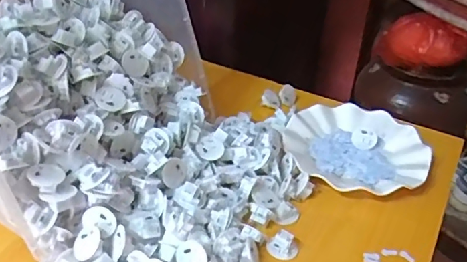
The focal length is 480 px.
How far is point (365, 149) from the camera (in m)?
0.625
